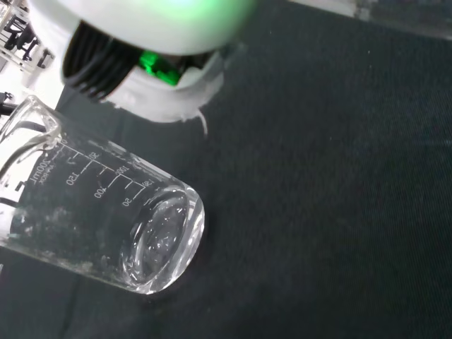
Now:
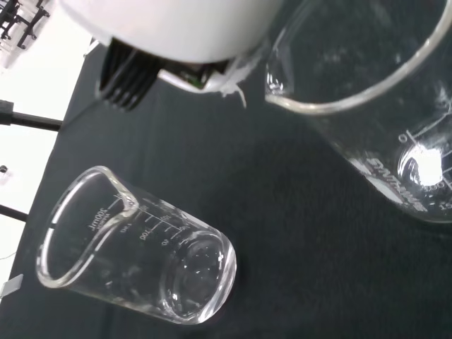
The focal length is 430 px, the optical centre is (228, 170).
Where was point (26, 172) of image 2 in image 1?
hidden
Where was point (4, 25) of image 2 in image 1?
[25, 47]
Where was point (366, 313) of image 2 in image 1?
[348, 253]
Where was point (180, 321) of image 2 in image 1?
[138, 288]
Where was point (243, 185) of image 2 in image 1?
[216, 134]
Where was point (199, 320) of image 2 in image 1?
[160, 285]
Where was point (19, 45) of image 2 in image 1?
[39, 65]
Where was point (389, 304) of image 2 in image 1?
[377, 236]
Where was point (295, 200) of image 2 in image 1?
[271, 139]
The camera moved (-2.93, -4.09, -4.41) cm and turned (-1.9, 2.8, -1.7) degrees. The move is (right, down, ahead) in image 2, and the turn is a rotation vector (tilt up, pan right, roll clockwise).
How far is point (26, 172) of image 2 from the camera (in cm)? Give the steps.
Match in image 1: hidden, so can't triangulate
Depth by eye ≈ 370.9 cm
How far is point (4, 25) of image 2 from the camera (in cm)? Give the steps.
Match in image 1: (25, 47)
Lens distortion: small
With the camera's turn undone = (25, 47) rotated by (1.9, -2.8, 1.7) degrees = (0, 22)
Parallax in x = 0 − 4 = -4 px, too small to triangulate
Depth by eye ≈ 649.2 cm
